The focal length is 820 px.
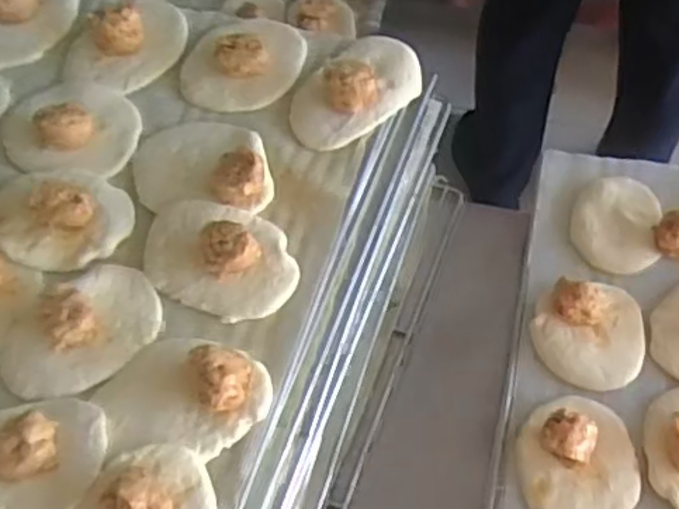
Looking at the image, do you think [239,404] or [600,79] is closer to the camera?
[239,404]

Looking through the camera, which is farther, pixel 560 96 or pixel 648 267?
pixel 560 96

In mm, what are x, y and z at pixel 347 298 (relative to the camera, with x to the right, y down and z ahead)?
(7, 32, 593)

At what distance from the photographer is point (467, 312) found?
27.38 inches

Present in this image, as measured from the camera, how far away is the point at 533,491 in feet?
1.789

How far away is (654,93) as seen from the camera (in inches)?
49.09

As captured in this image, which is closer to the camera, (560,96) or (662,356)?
(662,356)

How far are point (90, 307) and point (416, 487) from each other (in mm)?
288

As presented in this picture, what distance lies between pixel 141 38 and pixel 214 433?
1.136 feet

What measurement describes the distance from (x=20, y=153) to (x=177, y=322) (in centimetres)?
19.3

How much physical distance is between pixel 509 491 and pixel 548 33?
85.7cm

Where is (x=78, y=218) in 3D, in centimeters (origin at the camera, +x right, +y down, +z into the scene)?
(-18.1, -2.5, 59.7)

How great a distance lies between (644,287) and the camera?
62.0cm

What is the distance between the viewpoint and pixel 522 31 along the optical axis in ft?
3.978

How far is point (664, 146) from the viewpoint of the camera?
1338mm

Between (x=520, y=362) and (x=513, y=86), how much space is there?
760 millimetres

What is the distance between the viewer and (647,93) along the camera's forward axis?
1.266 m

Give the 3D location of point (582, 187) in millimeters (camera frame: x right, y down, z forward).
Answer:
(203, -56, 668)

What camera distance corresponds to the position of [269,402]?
525 millimetres

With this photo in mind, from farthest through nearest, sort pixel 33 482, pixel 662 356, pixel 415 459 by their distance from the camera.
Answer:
pixel 415 459, pixel 662 356, pixel 33 482

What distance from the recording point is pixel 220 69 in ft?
2.146

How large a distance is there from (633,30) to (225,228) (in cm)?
89.4

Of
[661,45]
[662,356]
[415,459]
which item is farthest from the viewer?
[661,45]
